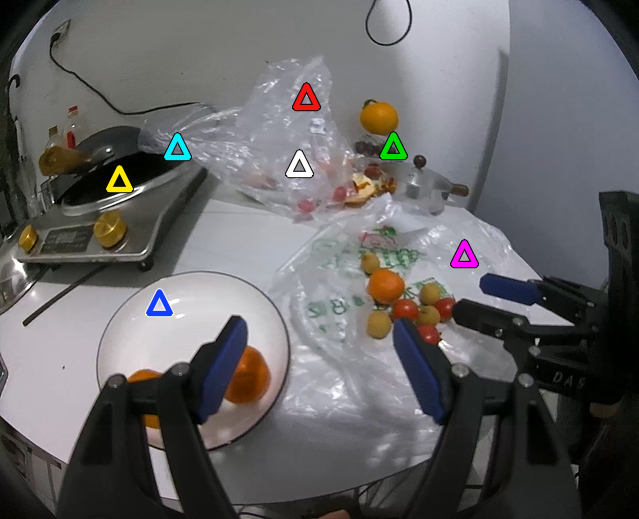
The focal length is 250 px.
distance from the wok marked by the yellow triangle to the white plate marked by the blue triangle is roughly 235 mm
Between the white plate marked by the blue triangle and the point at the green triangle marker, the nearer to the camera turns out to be the white plate marked by the blue triangle.
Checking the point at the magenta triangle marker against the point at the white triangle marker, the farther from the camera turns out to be the point at the white triangle marker.
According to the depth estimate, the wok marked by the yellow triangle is 274 mm from the camera.
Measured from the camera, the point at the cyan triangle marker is 343 mm away.
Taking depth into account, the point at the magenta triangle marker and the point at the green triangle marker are 383 mm apart.
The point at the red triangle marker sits 329 mm from the camera.
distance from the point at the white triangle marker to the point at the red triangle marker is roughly 115 mm
